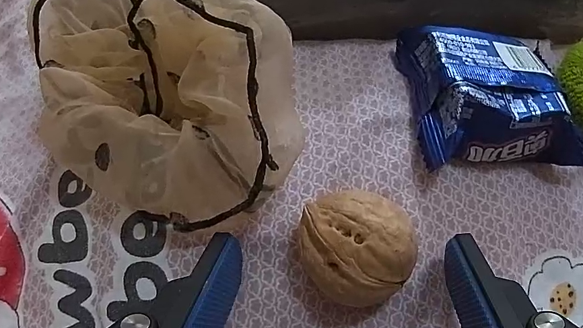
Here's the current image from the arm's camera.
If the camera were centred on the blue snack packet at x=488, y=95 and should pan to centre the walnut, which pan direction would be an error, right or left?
right
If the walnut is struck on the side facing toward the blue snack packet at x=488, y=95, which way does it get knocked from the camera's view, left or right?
left
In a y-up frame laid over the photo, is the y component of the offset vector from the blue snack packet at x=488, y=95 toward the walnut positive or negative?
negative
